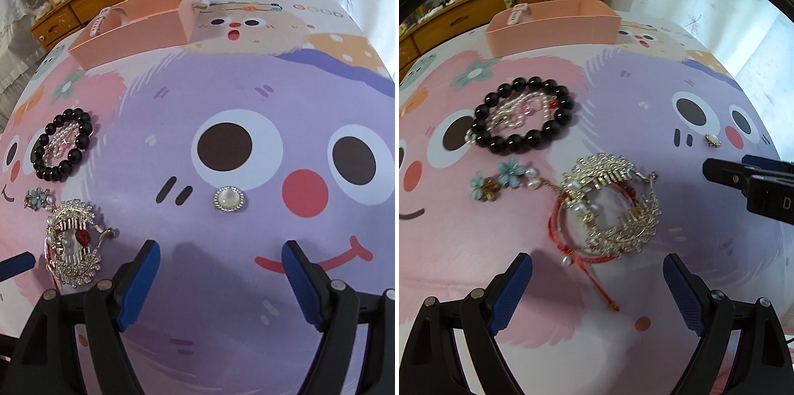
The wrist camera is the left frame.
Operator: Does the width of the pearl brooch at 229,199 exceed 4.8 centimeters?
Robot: nope
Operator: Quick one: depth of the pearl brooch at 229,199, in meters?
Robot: 0.136 meters
